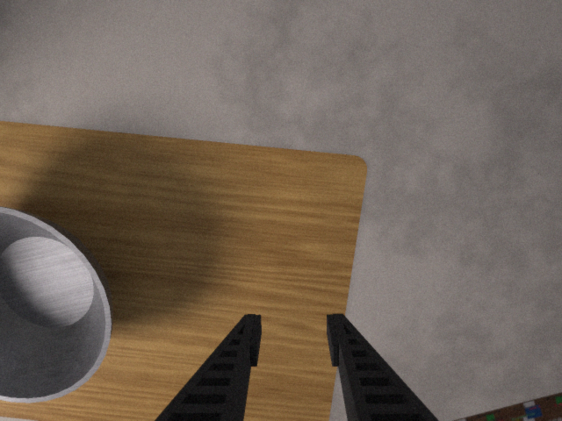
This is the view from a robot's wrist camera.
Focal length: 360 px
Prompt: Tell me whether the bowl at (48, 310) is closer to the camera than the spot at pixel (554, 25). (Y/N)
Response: N

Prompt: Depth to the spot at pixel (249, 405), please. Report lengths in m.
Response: 0.243 m

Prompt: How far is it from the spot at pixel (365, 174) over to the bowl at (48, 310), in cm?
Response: 21.1 cm

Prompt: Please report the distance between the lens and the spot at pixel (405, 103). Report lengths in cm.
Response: 19.2 cm

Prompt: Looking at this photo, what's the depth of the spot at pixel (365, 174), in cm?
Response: 20.2 cm

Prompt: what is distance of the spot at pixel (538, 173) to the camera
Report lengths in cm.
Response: 19.8 cm

